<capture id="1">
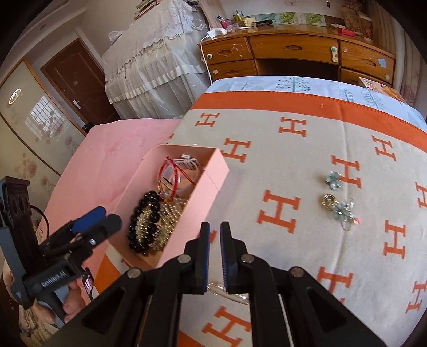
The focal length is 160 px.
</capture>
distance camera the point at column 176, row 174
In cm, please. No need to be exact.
21 centimeters.

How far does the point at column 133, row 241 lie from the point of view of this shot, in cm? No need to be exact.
22 centimeters.

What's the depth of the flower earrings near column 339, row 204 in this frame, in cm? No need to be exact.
15 centimeters.

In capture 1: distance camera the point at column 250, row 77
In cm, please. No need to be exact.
38 centimeters.

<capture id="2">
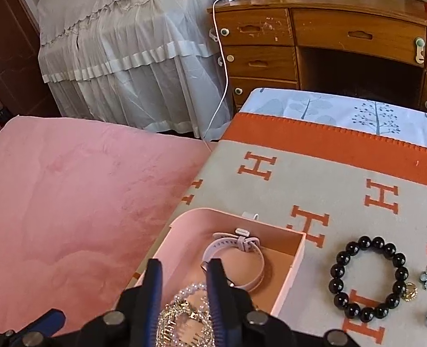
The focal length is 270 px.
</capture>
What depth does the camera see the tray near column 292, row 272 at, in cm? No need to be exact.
22 centimeters.

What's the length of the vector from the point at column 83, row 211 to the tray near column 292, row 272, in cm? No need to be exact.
54 centimeters.

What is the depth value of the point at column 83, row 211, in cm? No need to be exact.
59 centimeters.

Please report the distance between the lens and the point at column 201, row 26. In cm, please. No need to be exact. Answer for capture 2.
107 centimeters.

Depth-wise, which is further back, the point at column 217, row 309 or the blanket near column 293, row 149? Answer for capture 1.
The blanket near column 293, row 149.

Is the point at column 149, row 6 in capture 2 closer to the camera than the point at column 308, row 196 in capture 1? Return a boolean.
False

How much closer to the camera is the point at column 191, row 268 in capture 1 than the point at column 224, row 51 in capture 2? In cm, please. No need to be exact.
100 centimeters.

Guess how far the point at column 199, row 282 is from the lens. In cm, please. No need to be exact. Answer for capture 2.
26 centimeters.

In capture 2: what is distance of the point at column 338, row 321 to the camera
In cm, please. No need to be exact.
20 centimeters.

